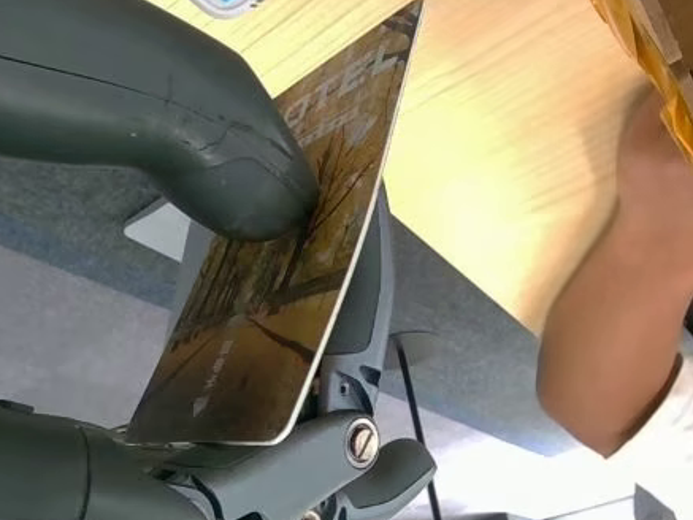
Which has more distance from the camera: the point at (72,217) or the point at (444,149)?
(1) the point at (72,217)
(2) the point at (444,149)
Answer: 1
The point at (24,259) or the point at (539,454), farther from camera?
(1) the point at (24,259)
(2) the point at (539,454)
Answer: 2
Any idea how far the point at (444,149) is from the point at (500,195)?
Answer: 0.06 m.
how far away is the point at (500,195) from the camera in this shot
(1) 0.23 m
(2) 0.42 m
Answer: 2
